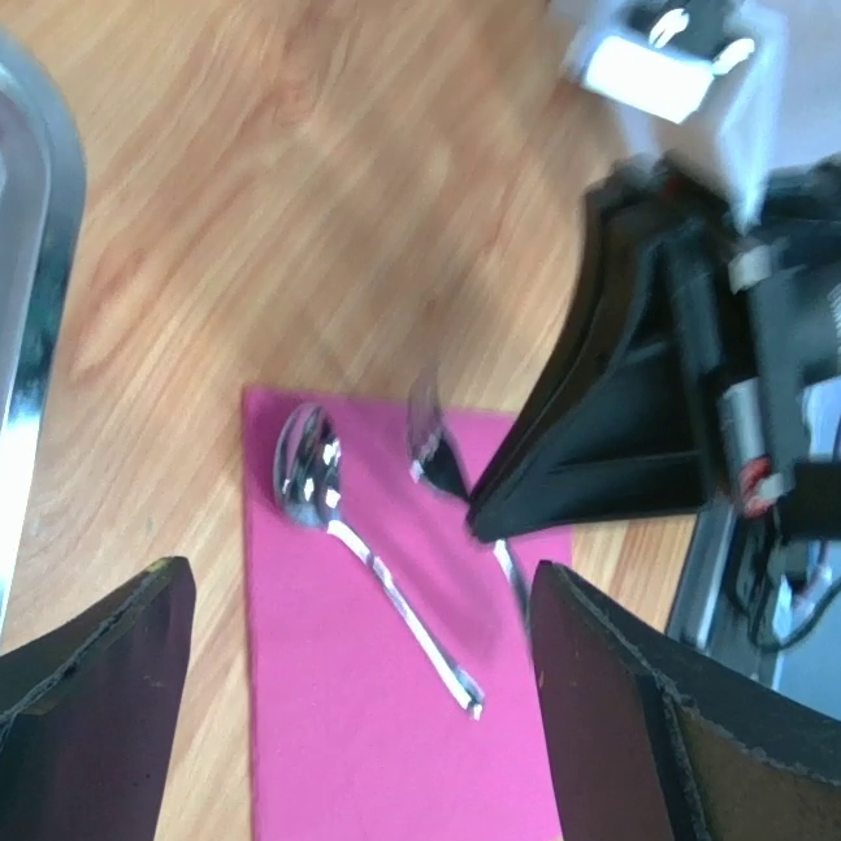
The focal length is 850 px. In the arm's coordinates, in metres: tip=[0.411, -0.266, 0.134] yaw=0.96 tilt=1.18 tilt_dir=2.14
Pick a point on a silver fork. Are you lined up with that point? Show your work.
Silver fork: at (437, 465)
Going straight down, the gripper lands at: (68, 586)
Error right in the image: about 0.135 m
Error up in the image: about 0.049 m
Image right, in the arm's axes = (cos(yaw), sin(yaw)) = (cos(0.96), sin(0.96)) = (0.574, 0.819)
Image up, in the arm's axes = (-sin(yaw), cos(yaw)) = (-0.819, 0.574)
Move = error right * image right + error up * image up = 0.135 * (0.574, 0.819) + 0.049 * (-0.819, 0.574) = (0.037, 0.139) m
Target = tip + move = (0.411, -0.266) + (0.037, 0.139) = (0.448, -0.127) m
Length of the move = sqrt(0.037^2 + 0.139^2) = 0.144 m
Lined up (within 0.02 m)? 0.144 >= 0.02, so no
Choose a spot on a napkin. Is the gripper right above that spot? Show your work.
Napkin: at (402, 788)
Going straight down, the gripper lands at: (68, 586)
Error right in the image: about 0.142 m
Error up in the image: about -0.074 m
Image right, in the arm's axes = (cos(yaw), sin(yaw)) = (cos(0.96), sin(0.96)) = (0.574, 0.819)
Image up, in the arm's axes = (-sin(yaw), cos(yaw)) = (-0.819, 0.574)
Move = error right * image right + error up * image up = 0.142 * (0.574, 0.819) + (-0.074) * (-0.819, 0.574) = (0.142, 0.074) m
Target = tip + move = (0.411, -0.266) + (0.142, 0.074) = (0.553, -0.192) m
Length of the move = sqrt(0.142^2 + 0.074^2) = 0.160 m
Lined up (within 0.02 m)? 0.160 >= 0.02, so no
